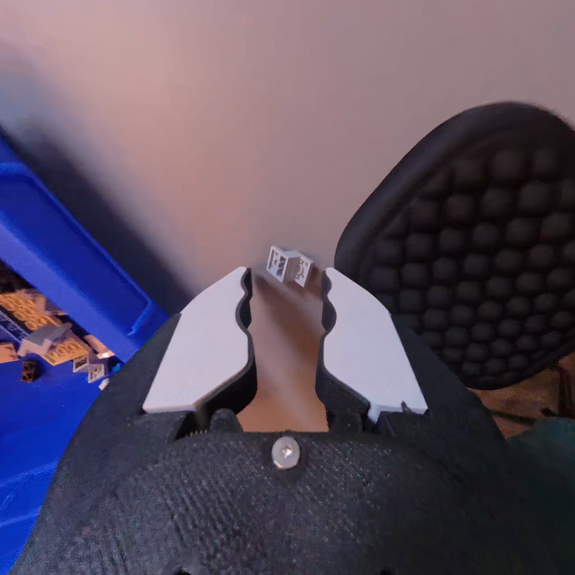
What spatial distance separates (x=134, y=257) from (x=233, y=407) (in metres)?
0.118

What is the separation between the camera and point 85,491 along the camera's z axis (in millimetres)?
47

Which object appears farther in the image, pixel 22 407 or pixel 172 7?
pixel 22 407

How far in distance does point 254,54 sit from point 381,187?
0.080 meters

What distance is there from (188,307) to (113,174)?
3.43 inches

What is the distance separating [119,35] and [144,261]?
10.2 cm

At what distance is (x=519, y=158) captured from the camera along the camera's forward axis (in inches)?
4.06

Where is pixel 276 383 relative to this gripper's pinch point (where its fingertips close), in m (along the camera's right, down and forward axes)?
(-0.009, 0.088, 0.055)

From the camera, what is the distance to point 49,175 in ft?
0.406

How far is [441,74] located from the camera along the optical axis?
4.12 inches

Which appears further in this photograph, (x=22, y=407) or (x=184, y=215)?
(x=22, y=407)

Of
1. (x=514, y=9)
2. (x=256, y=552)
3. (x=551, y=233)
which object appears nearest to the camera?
(x=256, y=552)

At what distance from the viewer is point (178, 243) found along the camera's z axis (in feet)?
0.464

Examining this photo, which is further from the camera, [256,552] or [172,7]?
[172,7]

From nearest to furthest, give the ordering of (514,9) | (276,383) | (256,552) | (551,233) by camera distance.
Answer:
(256,552), (514,9), (551,233), (276,383)

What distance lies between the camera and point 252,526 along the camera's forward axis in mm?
40

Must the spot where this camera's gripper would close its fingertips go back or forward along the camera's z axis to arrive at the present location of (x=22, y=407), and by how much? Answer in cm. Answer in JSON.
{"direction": "forward", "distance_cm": 6.8}

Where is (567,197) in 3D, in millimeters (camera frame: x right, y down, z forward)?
(128, -41, 110)

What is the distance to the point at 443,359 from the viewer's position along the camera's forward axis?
0.161 meters

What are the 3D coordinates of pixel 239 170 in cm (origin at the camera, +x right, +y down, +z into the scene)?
(-2.5, -6.0, 12.3)

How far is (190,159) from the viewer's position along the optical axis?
12.1 cm

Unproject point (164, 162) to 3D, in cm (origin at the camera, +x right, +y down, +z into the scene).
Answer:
(-6.2, -6.3, 12.1)

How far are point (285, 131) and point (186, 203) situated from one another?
2.47 inches

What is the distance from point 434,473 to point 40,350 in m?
0.200

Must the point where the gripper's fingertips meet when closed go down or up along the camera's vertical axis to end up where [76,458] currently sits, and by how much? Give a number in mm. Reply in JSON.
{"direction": "down", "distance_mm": 46}

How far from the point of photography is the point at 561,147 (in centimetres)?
10.1

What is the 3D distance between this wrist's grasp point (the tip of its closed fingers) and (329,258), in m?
0.027
